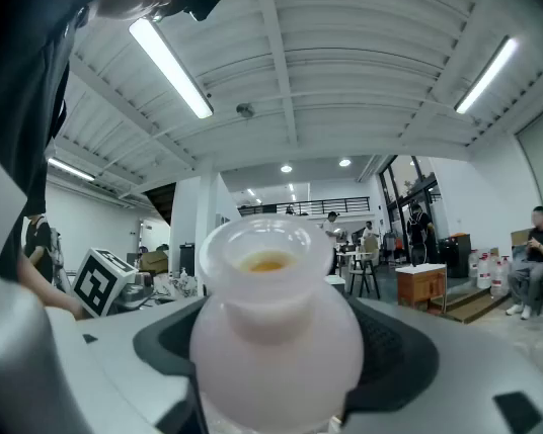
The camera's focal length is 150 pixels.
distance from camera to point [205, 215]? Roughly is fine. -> Approximately 2.3 m
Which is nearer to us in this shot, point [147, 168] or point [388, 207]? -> Point [147, 168]
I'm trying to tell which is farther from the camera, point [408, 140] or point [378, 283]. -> Point [378, 283]
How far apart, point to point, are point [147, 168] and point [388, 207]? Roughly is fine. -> Approximately 8.2 m
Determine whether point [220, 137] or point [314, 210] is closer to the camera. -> Point [220, 137]
